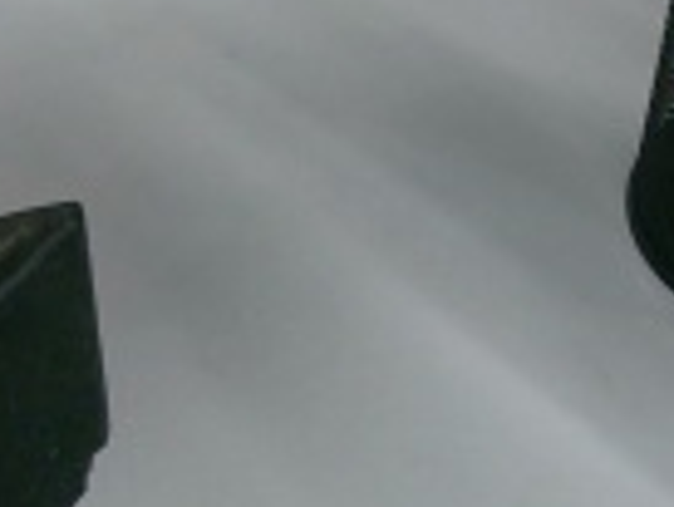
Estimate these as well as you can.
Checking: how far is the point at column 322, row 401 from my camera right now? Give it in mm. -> Approximately 241 millimetres.
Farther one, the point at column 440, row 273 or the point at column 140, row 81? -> The point at column 140, row 81 is more distant.
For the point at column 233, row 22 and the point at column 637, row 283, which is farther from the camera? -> That would be the point at column 233, row 22.
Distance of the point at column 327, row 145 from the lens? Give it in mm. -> Looks like 295 millimetres.
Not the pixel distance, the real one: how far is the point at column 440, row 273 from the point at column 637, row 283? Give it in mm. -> Looks like 48 millimetres.
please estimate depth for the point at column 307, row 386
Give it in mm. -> The camera is 244 millimetres from the point at column 307, row 386.
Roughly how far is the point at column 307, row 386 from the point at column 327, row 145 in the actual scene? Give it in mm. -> Roughly 78 millimetres.
